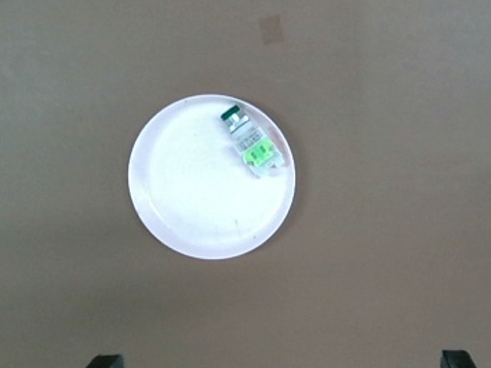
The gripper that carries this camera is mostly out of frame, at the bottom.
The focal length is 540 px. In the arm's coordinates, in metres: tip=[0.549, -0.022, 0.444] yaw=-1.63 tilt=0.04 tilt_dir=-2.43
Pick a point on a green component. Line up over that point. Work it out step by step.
Green component: pixel (262, 150)
Spot straight below the gripper: (300, 171)
Offset right in the picture ≈ -0.041 m
Offset up in the picture ≈ 0.028 m
Picture right, in the arm's axes = (cos(yaw), sin(yaw)) = (cos(-1.63), sin(-1.63)) = (-0.059, -0.998)
Picture up, in the arm's axes = (-sin(yaw), cos(yaw)) = (0.998, -0.059)
Move = offset right × picture right + offset up × picture up = -0.041 × (-0.059, -0.998) + 0.028 × (0.998, -0.059) = (0.030, 0.039) m
New position = tip + move = (0.549, -0.022) + (0.030, 0.039) = (0.579, 0.017) m
Length of the move = √(0.030² + 0.039²) = 0.049 m
Already lined up (within 0.02 m)? 0.049 ≥ 0.02, so no
